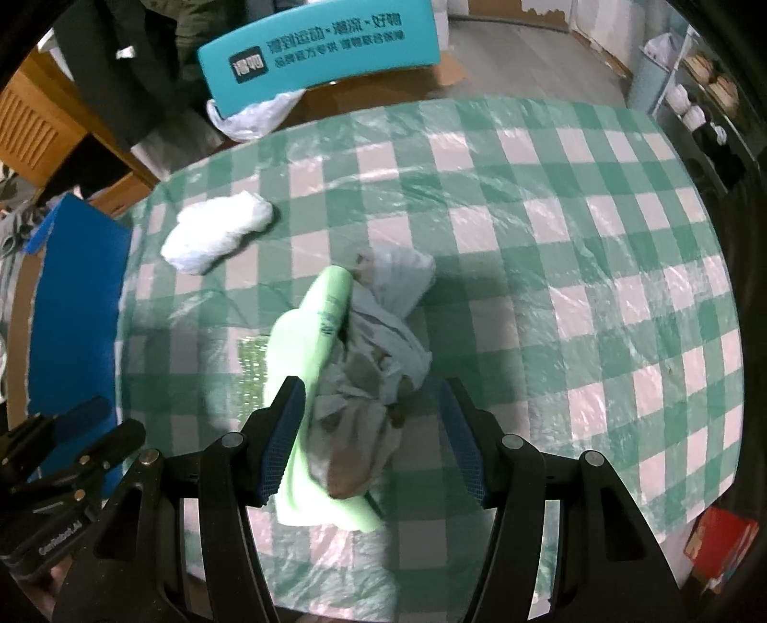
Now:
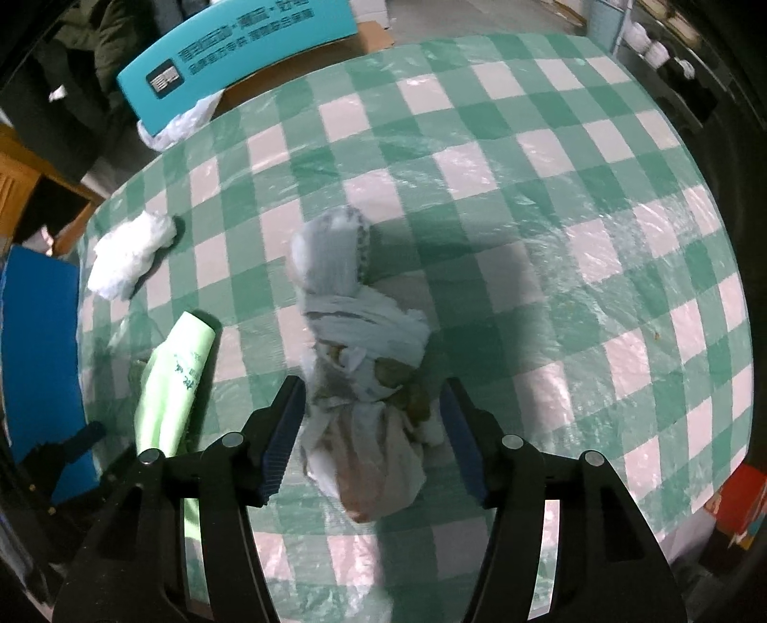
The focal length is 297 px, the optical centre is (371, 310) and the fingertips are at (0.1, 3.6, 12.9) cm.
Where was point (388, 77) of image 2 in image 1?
[490, 124]
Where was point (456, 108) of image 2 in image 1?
[543, 164]
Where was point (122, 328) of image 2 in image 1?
[190, 302]
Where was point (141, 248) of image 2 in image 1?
[238, 226]
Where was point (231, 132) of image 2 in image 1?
[340, 136]
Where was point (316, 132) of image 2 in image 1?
[425, 158]
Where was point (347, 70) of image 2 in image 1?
[456, 108]
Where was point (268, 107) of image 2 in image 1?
[379, 122]
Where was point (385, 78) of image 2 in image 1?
[487, 124]
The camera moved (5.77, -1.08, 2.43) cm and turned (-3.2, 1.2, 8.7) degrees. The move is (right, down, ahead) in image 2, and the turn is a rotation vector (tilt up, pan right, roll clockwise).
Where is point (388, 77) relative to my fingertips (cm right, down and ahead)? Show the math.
In image 1: (490, 124)
Lens distortion: too large to triangulate
Depth by eye ≈ 16.6 cm
Right of the camera ≈ 1.2 cm
Down from the camera ≈ -16.9 cm
Offset = (right, down, depth) − fingertips = (1.2, -16.9, 16.6) − (0.1, 3.6, 12.9) = (1.1, -20.5, 3.7) cm
Would closing now pinch that exact spot? no
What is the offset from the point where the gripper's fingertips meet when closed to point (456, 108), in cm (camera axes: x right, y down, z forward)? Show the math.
In image 1: (543, 164)
Lens distortion: too large to triangulate
Depth by eye ≈ 16.2 cm
Right of the camera ≈ 5.8 cm
Down from the camera ≈ -13.8 cm
Offset = (right, down, depth) − fingertips = (5.8, -13.8, 16.2) − (0.1, 3.6, 12.9) = (5.7, -17.4, 3.3) cm
Would closing now pinch that exact spot? no
